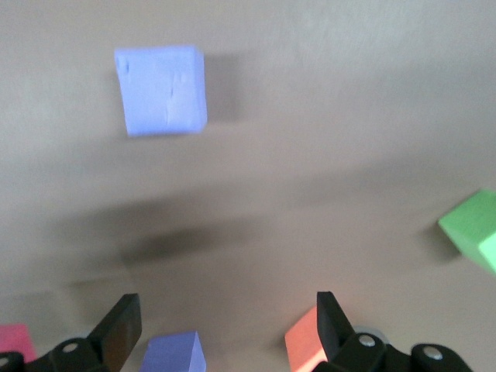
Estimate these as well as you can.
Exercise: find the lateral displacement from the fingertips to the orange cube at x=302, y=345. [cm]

right: 7.3cm

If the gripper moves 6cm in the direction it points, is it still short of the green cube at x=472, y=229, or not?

yes

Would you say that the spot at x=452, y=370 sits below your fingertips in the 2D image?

yes

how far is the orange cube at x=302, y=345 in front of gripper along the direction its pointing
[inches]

6.3in

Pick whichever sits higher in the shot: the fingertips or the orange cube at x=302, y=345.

the fingertips

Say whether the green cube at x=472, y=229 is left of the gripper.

no

